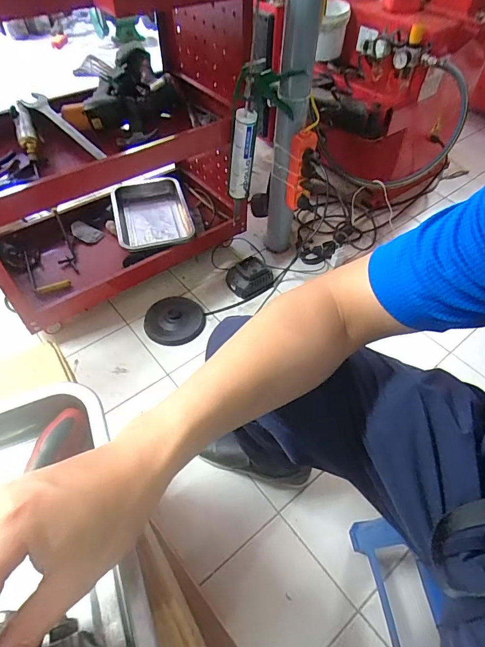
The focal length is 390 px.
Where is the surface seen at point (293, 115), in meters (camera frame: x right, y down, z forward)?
(0.113, -0.459, 0.864)

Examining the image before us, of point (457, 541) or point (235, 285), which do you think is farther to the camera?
point (235, 285)

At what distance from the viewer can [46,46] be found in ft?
6.241

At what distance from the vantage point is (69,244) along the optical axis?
109.3 centimetres

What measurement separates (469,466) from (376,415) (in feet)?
0.318

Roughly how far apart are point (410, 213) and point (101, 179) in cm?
97.8

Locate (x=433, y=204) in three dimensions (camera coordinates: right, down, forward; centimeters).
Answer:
(63.7, -39.8, 131.0)

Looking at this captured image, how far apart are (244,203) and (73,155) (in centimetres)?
42.4

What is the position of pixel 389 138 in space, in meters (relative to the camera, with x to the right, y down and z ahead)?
(0.409, -0.515, 1.091)

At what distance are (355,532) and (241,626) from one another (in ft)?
0.837

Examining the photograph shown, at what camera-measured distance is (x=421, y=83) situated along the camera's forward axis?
3.283 ft

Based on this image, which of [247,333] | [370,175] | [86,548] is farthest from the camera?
[370,175]

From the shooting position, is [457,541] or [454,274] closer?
[454,274]

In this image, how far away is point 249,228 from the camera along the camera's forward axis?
4.060ft

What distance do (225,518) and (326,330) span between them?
0.550 m

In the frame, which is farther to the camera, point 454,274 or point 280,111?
point 280,111

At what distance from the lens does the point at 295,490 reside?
2.573 feet

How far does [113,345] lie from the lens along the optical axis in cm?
97.7

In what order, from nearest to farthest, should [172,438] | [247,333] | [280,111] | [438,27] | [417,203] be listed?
[172,438] → [247,333] → [280,111] → [438,27] → [417,203]

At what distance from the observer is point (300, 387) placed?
35.0cm

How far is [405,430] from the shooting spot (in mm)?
395

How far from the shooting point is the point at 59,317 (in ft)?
3.124

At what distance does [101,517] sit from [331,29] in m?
1.211
